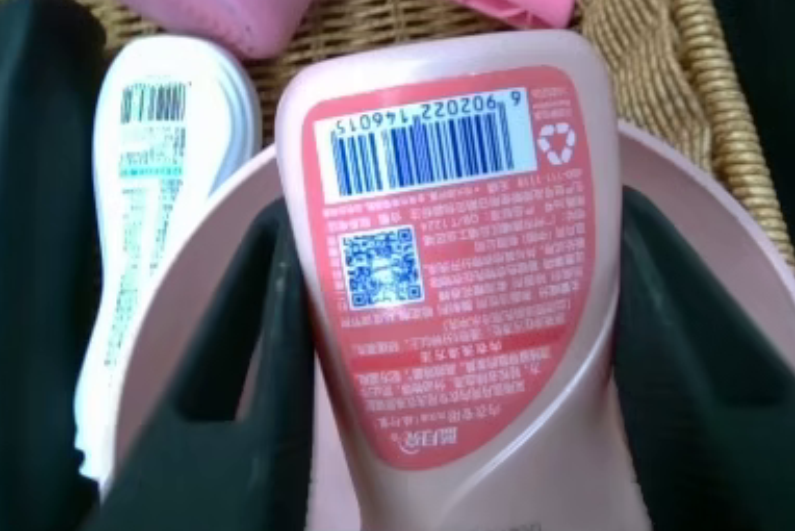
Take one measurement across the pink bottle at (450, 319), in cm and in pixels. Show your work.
Physical span ≈ 4.5 cm
Opposite edges: (318, 331), (617, 305)
Span in pixels = √((617 − 318)² + (331 − 305)²) = 300 px
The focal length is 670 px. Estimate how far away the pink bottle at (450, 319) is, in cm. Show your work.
Depth = focal length × physical span / span in pixels = 670 × 4.5 / 300 = 10.1 cm
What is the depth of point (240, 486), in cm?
7.0
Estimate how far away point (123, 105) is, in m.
0.19
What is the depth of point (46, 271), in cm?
18.6
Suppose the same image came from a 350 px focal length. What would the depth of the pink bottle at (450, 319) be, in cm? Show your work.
Depth = focal length × physical span / span in pixels = 350 × 4.5 / 300 = 5.2 cm
